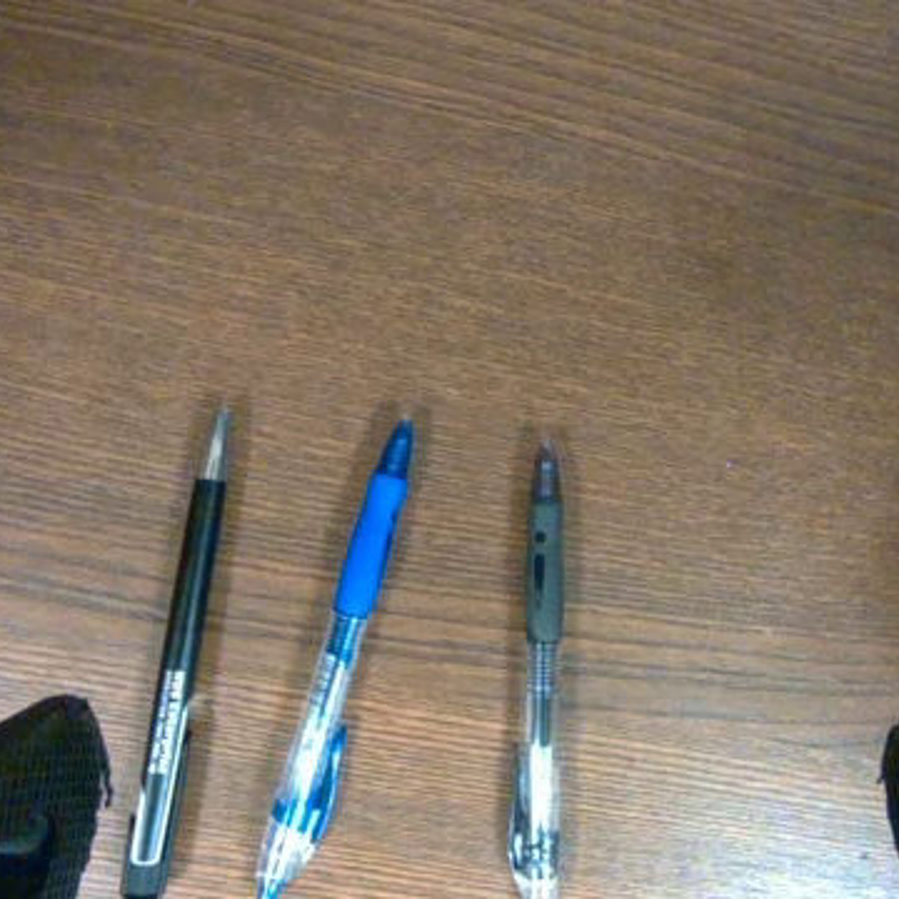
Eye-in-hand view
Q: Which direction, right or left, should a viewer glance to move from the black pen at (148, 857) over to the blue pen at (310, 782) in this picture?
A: Right.
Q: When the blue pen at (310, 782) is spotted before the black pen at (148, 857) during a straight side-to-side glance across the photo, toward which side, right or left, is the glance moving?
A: Left.
